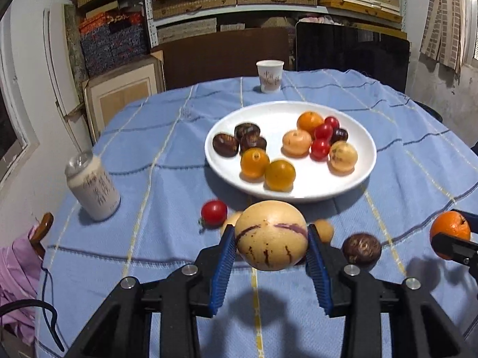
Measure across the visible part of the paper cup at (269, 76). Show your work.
Actual size ~ 6.1 cm
Opposite edges: (258, 76), (282, 76)
Size in pixels = 282 - 258 = 24 px
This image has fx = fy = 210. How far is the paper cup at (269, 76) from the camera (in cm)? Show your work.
Depth = focal length * actual size / size in pixels = 210 * 6.1 / 24 = 53.4 cm
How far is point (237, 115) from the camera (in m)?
0.36
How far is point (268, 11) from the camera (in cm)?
107.8
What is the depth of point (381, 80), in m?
1.34
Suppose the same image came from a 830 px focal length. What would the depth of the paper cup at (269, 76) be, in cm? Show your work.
Depth = focal length * actual size / size in pixels = 830 * 6.1 / 24 = 211.0 cm
